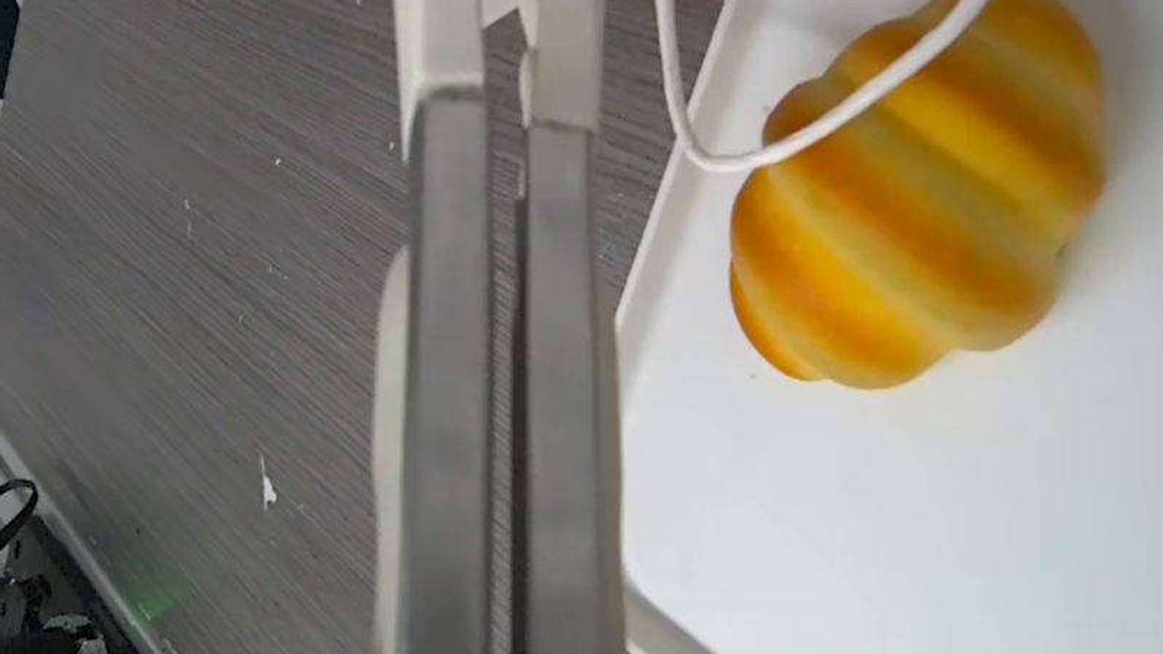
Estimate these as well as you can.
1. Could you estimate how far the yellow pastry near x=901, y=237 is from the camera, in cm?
19.2
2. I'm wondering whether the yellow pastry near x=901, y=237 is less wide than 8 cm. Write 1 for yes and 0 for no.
1
